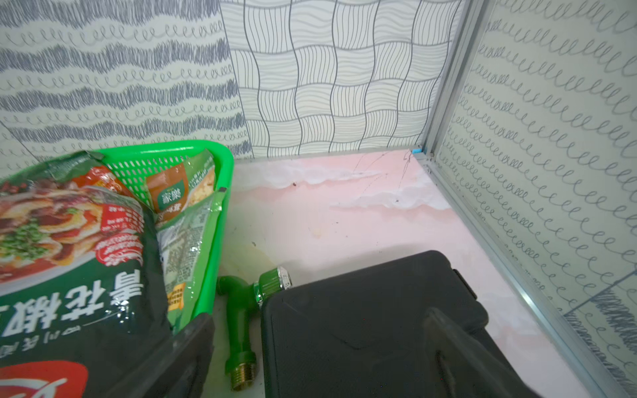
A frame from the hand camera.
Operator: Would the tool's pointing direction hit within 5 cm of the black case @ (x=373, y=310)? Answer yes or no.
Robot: No.
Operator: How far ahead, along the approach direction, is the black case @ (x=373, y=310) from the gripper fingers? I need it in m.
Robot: 0.064
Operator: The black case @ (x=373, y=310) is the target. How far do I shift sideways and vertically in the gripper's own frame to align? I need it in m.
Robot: right by 0.047 and down by 0.076
